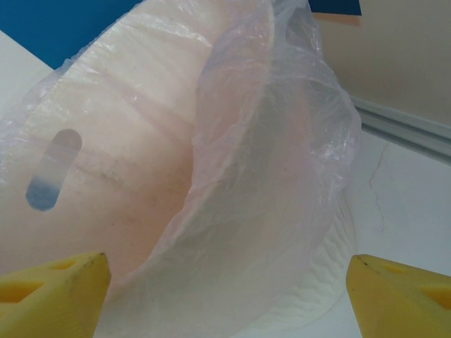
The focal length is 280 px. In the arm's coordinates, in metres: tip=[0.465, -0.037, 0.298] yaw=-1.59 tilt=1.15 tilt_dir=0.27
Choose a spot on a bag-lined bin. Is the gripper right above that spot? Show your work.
Bag-lined bin: at (127, 162)
Spot straight below the gripper: (368, 329)
Offset right in the image ≈ -0.189 m
Offset up in the image ≈ 0.164 m
Image right, in the arm's axes = (cos(yaw), sin(yaw)) = (cos(-1.59), sin(-1.59)) = (-0.019, -1.000)
Image up, in the arm's axes = (-sin(yaw), cos(yaw)) = (1.000, -0.019)
Move = offset right × image right + offset up × image up = -0.189 × (-0.019, -1.000) + 0.164 × (1.000, -0.019) = (0.168, 0.186) m
Target = tip + move = (0.465, -0.037) + (0.168, 0.186) = (0.633, 0.149) m
Distance to move = √(0.168² + 0.186²) = 0.251 m
Lined up (within 0.02 m)? 0.251 ≥ 0.02, so no
